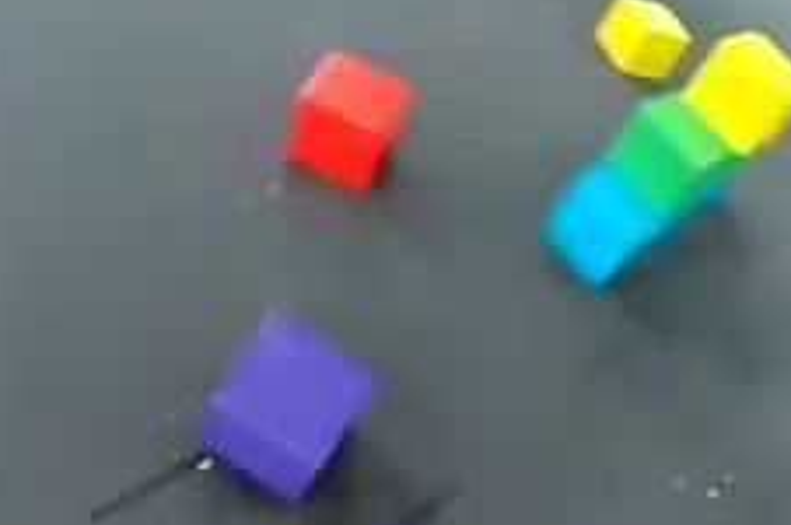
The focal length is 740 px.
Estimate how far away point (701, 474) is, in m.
0.220
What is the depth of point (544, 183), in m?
0.274
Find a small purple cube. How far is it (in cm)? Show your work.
Location: (288, 400)
Endpoints: (229, 370), (338, 445)
Size in pixels = √((338 - 229)² + (445 - 370)²) = 132 px
True size ≈ 3.1 cm
Depth = focal length × true size / size in pixels = 740 × 3.1 / 132 = 17.4 cm
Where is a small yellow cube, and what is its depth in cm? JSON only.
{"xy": [638, 33], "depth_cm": 32.4}
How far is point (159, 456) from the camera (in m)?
0.185
